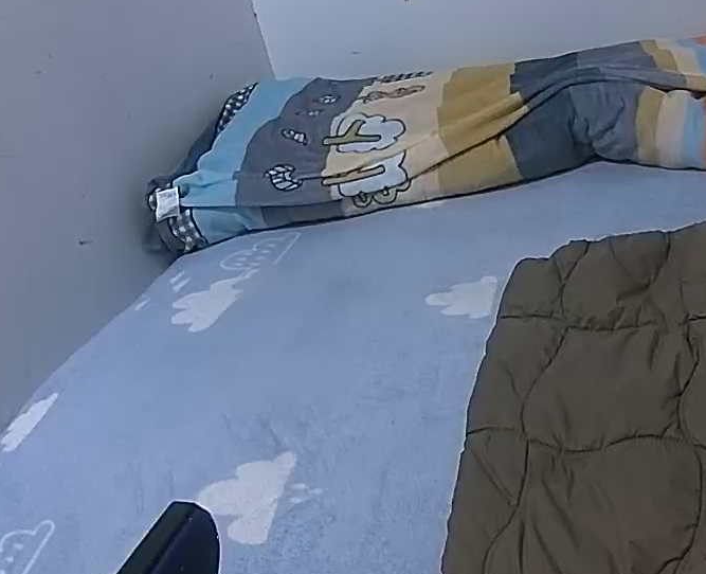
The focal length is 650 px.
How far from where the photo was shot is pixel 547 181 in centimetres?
85.4

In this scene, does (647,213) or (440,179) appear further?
(440,179)

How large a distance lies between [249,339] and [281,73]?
915 mm

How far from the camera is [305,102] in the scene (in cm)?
113.7

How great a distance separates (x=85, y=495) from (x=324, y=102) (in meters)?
0.78

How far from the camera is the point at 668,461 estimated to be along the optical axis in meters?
0.29

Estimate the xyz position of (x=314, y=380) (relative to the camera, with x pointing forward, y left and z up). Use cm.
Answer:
(62.0, 3.7, -8.9)

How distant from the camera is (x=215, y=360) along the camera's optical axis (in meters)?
0.72

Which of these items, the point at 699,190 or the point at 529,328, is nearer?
the point at 529,328

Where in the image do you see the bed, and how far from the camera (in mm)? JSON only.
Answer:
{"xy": [312, 377], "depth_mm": 630}

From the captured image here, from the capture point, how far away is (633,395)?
324mm

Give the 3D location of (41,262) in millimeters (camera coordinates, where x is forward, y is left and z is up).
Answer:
(882, 461, 41)

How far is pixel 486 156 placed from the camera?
864mm

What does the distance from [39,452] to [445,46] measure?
1075mm

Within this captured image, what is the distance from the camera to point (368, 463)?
494 millimetres

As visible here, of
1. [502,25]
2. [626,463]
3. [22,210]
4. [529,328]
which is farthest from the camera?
[502,25]

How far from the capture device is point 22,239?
2.798 ft

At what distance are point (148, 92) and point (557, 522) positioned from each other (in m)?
1.04
